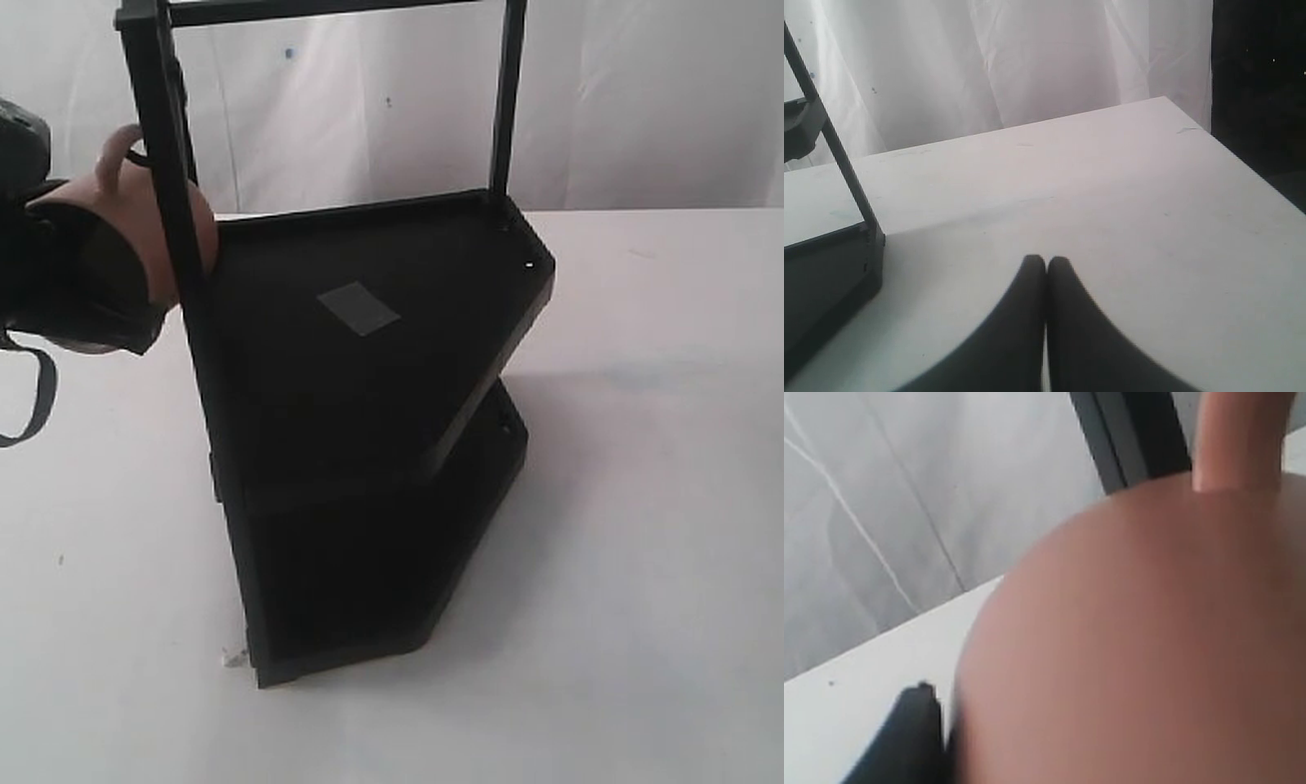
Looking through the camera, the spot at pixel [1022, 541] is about 0.688 metres away.
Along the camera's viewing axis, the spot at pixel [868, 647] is 0.586 metres out.
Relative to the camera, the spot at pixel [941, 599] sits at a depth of 0.697 metres.
